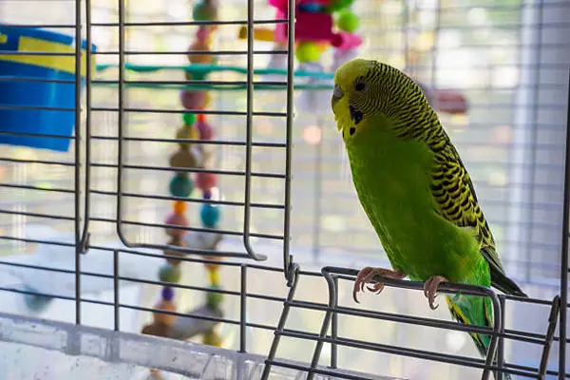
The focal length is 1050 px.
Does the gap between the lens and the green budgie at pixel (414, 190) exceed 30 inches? no
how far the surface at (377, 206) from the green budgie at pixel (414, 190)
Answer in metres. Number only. 0.021
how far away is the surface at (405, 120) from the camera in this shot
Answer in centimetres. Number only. 50.1
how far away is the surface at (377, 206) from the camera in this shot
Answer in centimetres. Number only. 50.1
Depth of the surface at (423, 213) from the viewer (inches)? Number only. 19.2
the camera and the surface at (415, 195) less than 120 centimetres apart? yes
